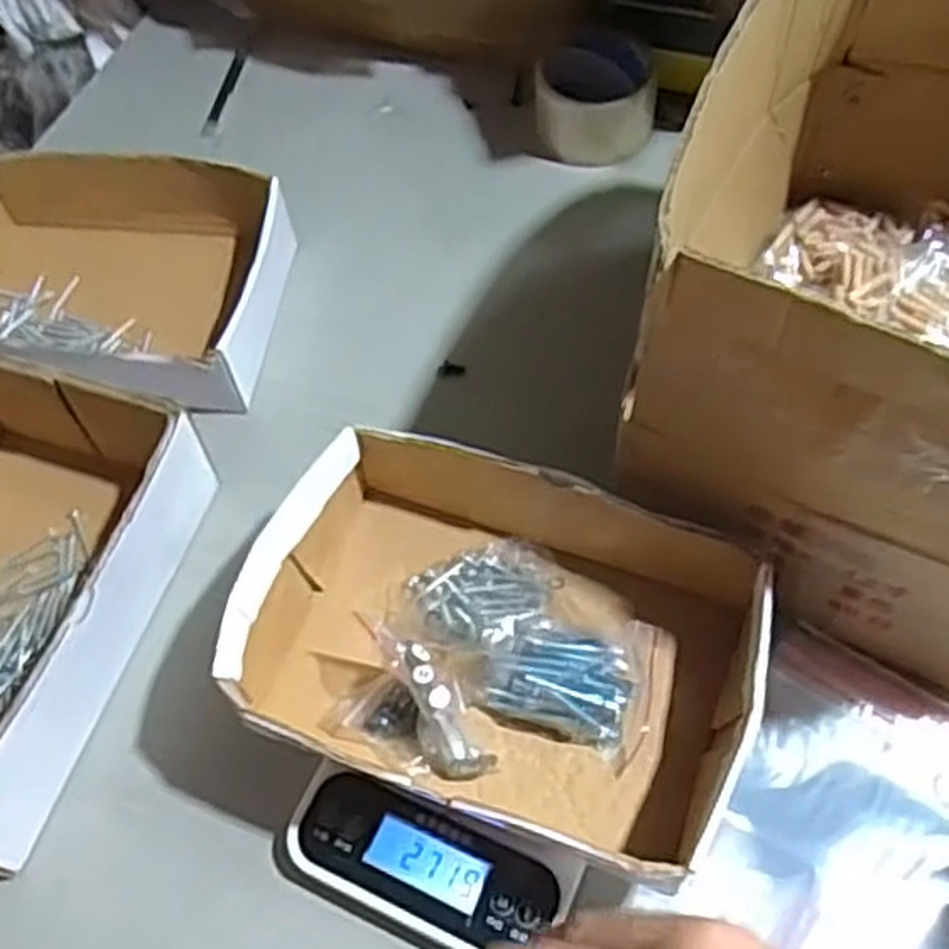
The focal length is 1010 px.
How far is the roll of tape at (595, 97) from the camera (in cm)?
76.6
